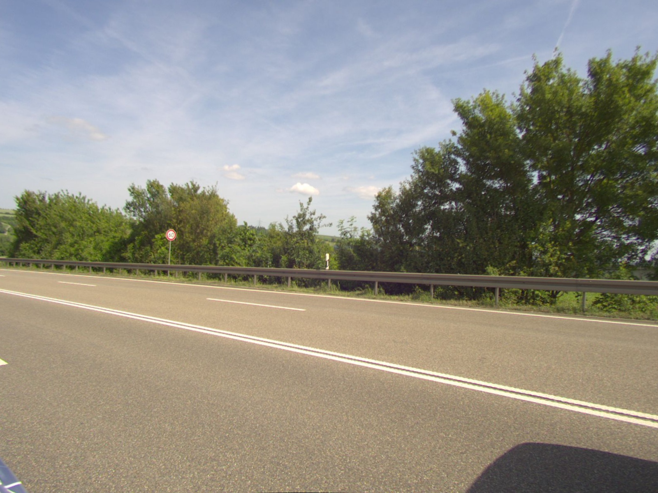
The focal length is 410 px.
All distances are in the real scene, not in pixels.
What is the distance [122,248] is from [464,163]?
82.6 ft

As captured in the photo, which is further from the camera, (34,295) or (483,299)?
(34,295)

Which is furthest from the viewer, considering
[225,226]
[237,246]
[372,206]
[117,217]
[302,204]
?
[117,217]

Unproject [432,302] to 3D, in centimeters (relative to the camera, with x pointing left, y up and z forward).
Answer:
(-302, -162, 1230)

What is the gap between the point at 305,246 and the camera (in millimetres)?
19342

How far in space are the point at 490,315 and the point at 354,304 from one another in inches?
148

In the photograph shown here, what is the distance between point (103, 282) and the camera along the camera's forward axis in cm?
2045

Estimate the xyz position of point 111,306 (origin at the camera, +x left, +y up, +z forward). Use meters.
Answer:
(6.09, -1.63, 11.17)

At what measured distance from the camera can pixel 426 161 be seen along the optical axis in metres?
15.0

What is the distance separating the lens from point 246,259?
21663 mm

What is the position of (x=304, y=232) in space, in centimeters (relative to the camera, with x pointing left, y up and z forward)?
(120, 64, 1977)

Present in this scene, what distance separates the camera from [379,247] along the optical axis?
56.1ft

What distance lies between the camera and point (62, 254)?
3302 centimetres

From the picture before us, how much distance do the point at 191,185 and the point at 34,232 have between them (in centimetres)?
2085

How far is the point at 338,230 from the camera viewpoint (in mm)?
16763

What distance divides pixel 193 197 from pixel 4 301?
17.3m

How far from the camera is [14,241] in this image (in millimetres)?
40684

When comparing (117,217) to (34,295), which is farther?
(117,217)

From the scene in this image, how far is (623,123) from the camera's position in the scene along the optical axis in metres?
1.80

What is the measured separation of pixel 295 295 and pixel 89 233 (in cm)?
2588

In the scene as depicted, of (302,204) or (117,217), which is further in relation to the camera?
(117,217)

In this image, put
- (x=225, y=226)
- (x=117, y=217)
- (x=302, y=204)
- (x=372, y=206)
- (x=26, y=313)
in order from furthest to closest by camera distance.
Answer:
(x=117, y=217)
(x=225, y=226)
(x=302, y=204)
(x=372, y=206)
(x=26, y=313)

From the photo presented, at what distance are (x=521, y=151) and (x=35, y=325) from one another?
45.5 ft
